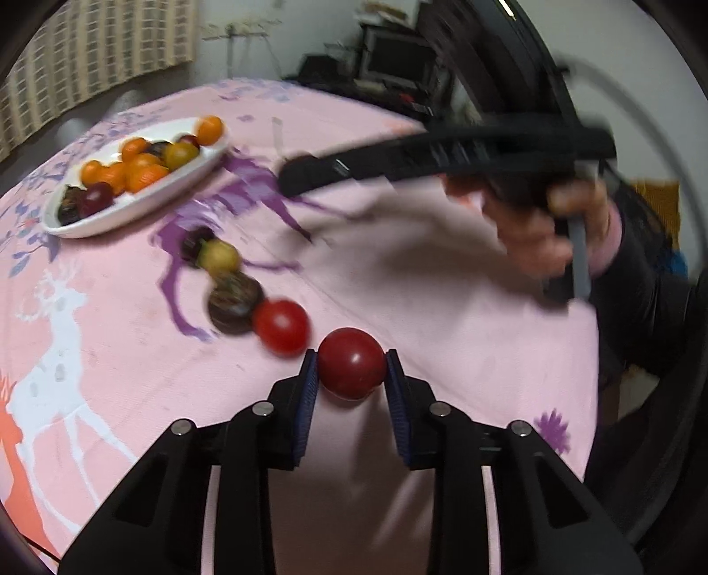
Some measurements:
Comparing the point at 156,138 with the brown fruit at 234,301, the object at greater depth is the point at 156,138.
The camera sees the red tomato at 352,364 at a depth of 11.1 centimetres.
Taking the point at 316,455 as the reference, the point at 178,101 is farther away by 32.6 centimetres.
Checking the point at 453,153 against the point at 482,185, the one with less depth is the point at 453,153.
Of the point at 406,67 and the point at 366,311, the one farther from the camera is the point at 406,67.
